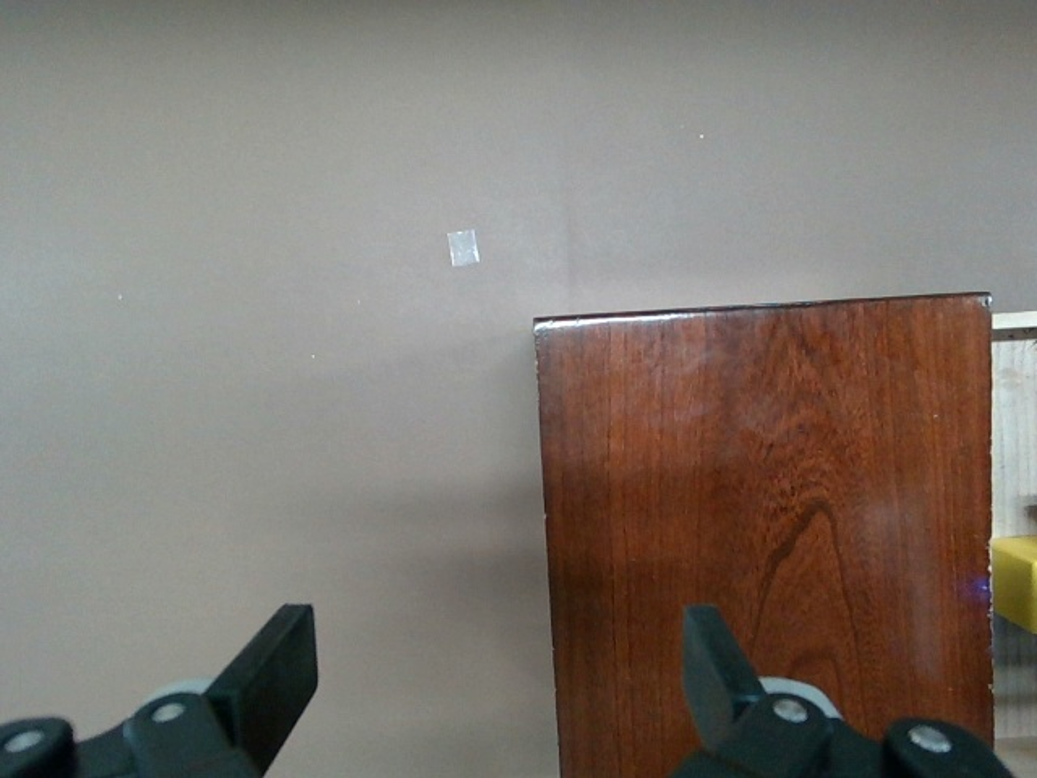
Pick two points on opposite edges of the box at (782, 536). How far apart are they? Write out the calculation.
Real size ~ 25.5 cm
Endpoints: (548, 550), (990, 525)
Size in the image = sqrt((990 - 548)**2 + (550 - 525)**2) = 443 px
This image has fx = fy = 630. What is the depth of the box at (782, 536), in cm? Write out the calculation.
Depth = focal length * real size / size in the image = 630 * 25.5 / 443 = 36.3 cm
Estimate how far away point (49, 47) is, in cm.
55.5
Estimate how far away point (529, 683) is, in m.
0.587
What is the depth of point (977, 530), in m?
0.360
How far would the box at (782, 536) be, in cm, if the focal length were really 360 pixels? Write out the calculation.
Depth = focal length * real size / size in the image = 360 * 25.5 / 443 = 20.7 cm
